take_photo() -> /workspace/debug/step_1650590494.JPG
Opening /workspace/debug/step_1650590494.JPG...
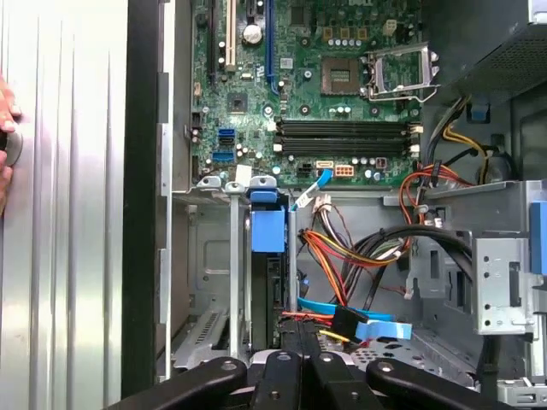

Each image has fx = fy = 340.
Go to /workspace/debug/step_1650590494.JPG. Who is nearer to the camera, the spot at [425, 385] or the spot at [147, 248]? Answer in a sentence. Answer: Looking at the spot at [425, 385] and the spot at [147, 248], what sits nearer the lens is the spot at [425, 385].
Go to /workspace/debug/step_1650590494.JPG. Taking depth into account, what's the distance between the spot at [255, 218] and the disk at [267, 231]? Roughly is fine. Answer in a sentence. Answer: Measured in 3D, the distance from the spot at [255, 218] to the disk at [267, 231] is 1 cm.
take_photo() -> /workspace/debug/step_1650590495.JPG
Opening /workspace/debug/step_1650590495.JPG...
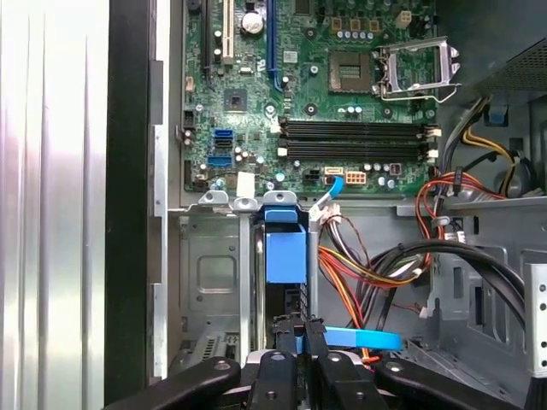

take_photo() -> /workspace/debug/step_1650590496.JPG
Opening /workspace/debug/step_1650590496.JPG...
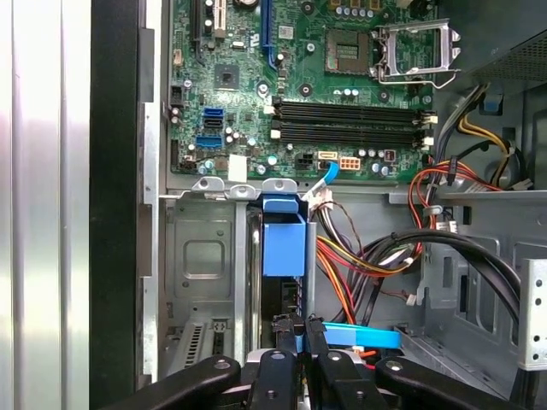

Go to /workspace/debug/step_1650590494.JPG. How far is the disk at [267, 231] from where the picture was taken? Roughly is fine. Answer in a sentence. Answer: Relative to the camera, the disk at [267, 231] sits at a depth of 22 cm.
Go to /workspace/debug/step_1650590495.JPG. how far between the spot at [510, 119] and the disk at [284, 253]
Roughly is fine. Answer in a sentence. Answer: Between the spot at [510, 119] and the disk at [284, 253], the distance is 32 cm.
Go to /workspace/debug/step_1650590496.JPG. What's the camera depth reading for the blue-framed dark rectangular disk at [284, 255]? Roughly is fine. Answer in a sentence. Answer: The blue-framed dark rectangular disk at [284, 255] is at a depth of 17 cm.
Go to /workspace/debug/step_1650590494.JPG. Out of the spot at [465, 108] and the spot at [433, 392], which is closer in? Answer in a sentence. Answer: From the camera's viewpoint, the closer of the spot at [465, 108] and the spot at [433, 392] is the spot at [433, 392].
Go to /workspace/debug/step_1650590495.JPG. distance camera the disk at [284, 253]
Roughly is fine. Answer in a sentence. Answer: The camera sees the disk at [284, 253] at a depth of 18 cm.
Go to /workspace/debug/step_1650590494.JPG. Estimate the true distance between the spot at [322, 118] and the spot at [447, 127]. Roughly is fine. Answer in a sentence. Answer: A string stretched from the spot at [322, 118] to the spot at [447, 127] would measure 13 cm.
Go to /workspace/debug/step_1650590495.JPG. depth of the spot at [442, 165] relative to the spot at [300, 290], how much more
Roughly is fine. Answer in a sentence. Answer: How much farther the spot at [442, 165] is than the spot at [300, 290] from the camera: 15 cm.
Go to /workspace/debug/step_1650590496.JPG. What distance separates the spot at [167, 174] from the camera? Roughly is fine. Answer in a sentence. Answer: The spot at [167, 174] is at a depth of 30 cm.
